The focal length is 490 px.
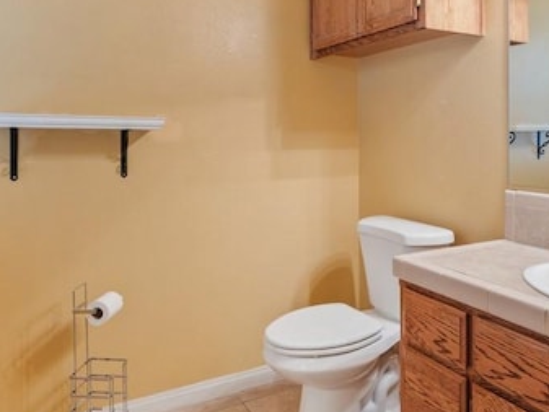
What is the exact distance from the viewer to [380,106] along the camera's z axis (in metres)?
2.30

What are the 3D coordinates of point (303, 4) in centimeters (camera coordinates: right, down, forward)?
(15, -99, 224)

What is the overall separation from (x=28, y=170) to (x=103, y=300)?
0.56 m

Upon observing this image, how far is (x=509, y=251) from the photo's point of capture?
62.2 inches

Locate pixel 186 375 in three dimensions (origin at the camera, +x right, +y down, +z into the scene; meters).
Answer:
(-0.38, 0.71, 2.24)

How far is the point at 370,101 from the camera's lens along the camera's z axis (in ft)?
7.74

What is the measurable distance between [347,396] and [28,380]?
1.19 metres

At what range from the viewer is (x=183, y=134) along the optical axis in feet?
6.80

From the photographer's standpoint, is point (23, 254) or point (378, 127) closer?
point (23, 254)

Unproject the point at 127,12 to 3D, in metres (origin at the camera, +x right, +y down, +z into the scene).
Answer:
(-0.60, -0.79, 1.90)

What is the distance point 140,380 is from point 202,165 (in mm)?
920

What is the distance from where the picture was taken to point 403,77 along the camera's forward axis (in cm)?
213

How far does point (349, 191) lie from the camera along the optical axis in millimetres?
2500

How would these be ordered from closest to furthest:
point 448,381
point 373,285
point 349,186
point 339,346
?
1. point 448,381
2. point 339,346
3. point 373,285
4. point 349,186

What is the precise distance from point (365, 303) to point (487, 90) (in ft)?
4.19

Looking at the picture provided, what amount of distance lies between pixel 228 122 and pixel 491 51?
1.12 metres

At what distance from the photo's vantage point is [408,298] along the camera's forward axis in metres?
1.49

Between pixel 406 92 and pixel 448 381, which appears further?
pixel 406 92

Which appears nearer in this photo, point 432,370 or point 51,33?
point 432,370

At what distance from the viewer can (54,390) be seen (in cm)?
201

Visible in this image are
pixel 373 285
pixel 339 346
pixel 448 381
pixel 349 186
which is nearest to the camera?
pixel 448 381

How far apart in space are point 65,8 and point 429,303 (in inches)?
65.2

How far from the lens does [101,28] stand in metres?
1.86
